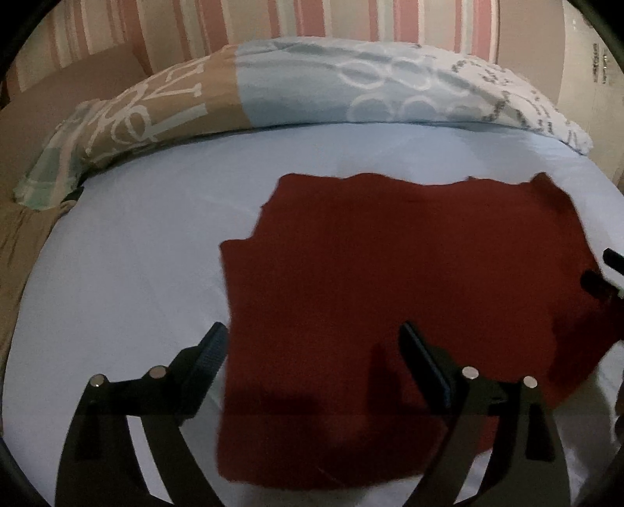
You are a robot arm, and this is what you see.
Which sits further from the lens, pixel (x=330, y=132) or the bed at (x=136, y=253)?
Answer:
pixel (x=330, y=132)
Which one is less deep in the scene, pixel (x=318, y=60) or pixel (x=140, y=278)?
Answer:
pixel (x=140, y=278)
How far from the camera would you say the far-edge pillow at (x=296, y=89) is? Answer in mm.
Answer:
354 millimetres
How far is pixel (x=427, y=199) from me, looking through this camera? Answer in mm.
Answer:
222 millimetres
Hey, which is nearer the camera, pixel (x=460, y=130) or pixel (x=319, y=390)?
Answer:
pixel (x=319, y=390)
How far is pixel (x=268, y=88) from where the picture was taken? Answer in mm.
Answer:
353 millimetres
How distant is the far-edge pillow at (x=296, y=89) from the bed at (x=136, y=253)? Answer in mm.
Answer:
370 millimetres
